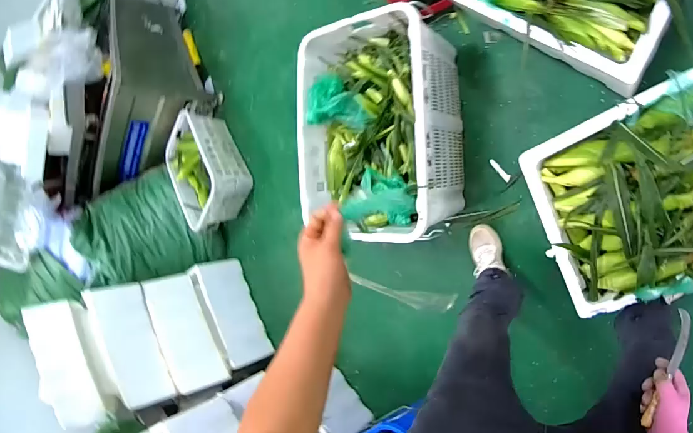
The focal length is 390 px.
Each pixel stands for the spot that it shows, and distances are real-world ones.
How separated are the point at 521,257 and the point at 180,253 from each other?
6.403 feet

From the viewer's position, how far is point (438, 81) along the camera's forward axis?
3.549 feet

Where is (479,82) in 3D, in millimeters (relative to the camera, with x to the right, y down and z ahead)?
(450, -461, 1212)

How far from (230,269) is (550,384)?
181.7 centimetres

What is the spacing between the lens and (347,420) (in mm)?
1628

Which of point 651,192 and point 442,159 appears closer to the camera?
point 651,192

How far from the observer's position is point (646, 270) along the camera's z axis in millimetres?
642

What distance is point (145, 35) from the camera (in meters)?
2.138

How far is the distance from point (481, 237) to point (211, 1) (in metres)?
2.524

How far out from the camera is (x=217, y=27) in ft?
7.684

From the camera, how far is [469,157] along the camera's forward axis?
1271 mm

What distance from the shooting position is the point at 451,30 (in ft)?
4.075

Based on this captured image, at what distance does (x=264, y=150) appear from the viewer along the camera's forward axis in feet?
6.713

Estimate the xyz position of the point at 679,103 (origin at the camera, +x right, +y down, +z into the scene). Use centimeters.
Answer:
(69.2, -22.1, 55.8)

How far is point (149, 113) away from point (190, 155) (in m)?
0.381

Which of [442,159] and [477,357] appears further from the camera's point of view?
[442,159]

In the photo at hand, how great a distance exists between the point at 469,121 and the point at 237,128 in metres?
1.457

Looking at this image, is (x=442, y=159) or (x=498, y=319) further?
(x=442, y=159)

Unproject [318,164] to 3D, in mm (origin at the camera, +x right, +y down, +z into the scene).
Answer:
(-99, -181, 1348)

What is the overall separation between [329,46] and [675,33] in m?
1.143

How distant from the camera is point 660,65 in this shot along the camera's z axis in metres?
0.824
